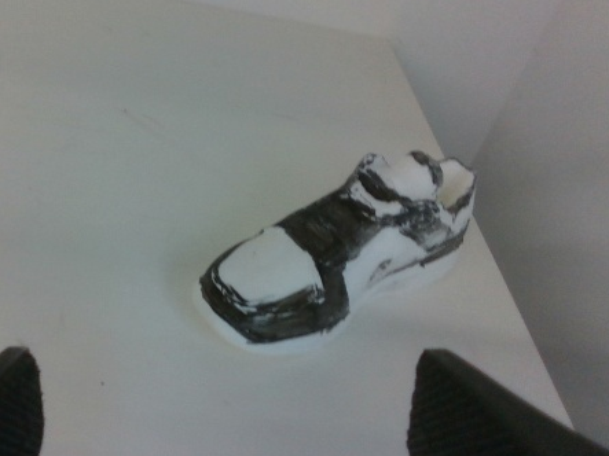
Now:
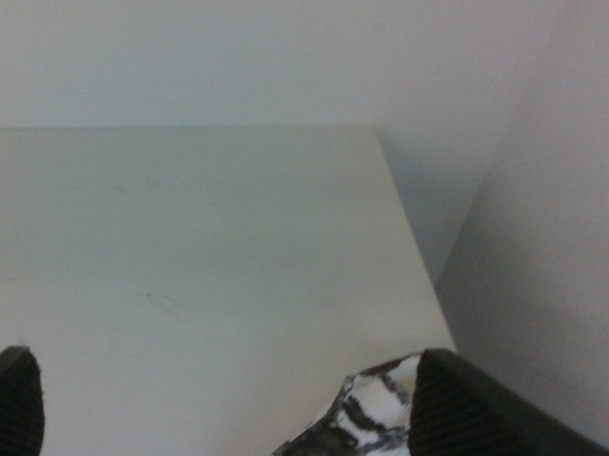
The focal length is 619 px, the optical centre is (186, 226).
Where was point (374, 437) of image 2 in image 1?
[396, 209]
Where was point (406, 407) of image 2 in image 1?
[438, 182]
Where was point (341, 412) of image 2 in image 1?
[356, 184]
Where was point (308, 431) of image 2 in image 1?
[312, 204]
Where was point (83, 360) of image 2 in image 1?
[36, 144]
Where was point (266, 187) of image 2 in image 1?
[268, 60]
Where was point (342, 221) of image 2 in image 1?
[349, 100]
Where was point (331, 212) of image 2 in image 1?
[338, 91]
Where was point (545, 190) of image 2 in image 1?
[559, 123]
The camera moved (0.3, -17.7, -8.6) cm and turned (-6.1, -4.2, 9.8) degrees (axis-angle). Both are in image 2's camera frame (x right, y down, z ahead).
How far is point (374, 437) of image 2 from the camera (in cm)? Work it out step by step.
Match in image 1: (396, 209)
Lens distortion: small
Corrected for the turn = (396, 209) rotated by (6.1, 4.2, -9.8) degrees = (439, 100)
Shift in y = 100 - 437 = -337 px
Pixels from centre = 100 - 226 = -126 px
Depth = (focal length * move down - pixels from centre * move ahead) / shift = (619 * (-17.7) - (-126) * (-8.6)) / (-337) = (-10956.3 - 1083.6) / (-337) = -12039.9 / (-337) = 35.7 cm
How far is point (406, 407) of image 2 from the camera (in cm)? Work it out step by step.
Match in image 1: (438, 182)
Lens distortion: small
Corrected for the turn = (438, 182) rotated by (6.1, 4.2, -9.8) degrees = (480, 64)
Shift in y = 64 - 407 = -343 px
Pixels from centre = 64 - 226 = -162 px
Depth = (focal length * move down - pixels from centre * move ahead) / shift = (619 * (-17.7) - (-162) * (-8.6)) / (-343) = (-10956.3 - 1393.2) / (-343) = -12349.5 / (-343) = 36.0 cm
